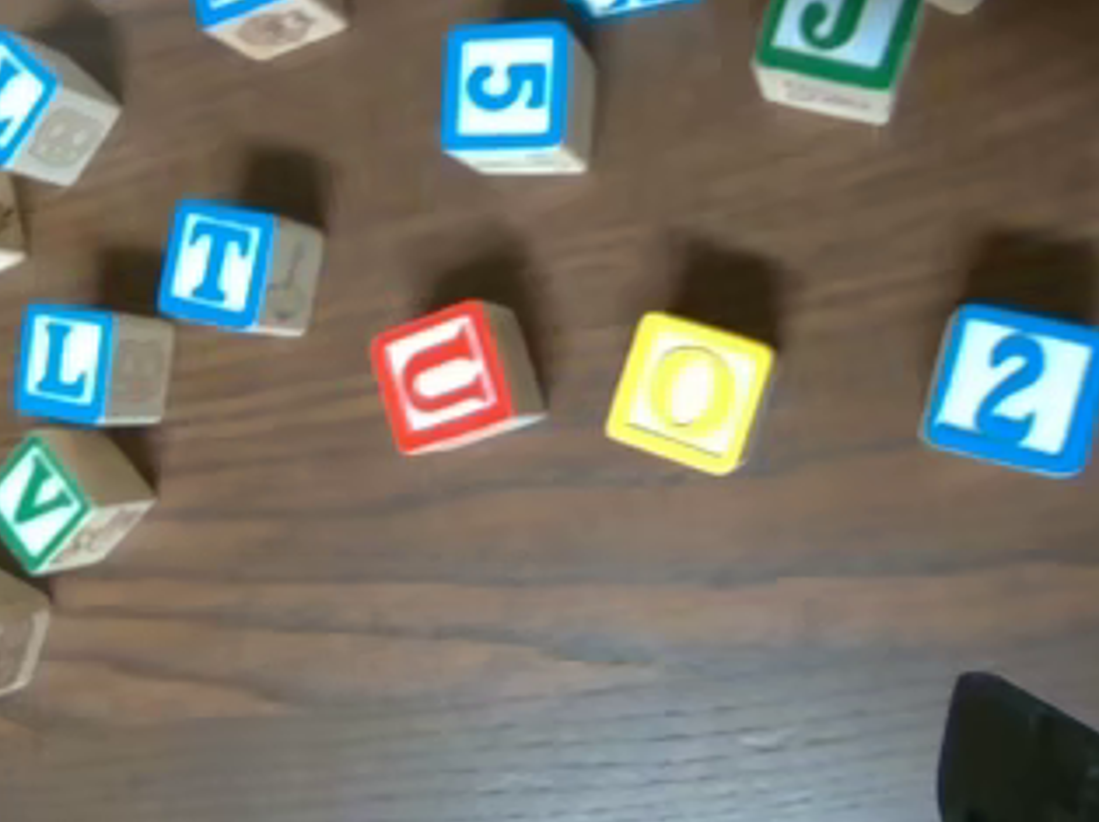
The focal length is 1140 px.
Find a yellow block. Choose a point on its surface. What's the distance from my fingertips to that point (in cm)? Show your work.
Where the fingertips would meet: pixel (426, 807), depth ≈ 9.5 cm
Yellow block: pixel (694, 379), depth ≈ 25.0 cm
Ahead = object depth − fingertip depth = 25.0 − 9.5 = 15.5 cm
Right of the fingertips ≈ 5.9 cm
Down from the fingertips ≈ -3.7 cm
Straight-line distance = √(ahead² + right² + down²) = √(15.5² + 5.9² + (-3.7)²) = 17.0 cm
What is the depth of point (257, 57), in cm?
32.5
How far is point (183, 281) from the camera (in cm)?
29.7
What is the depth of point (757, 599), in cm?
27.4
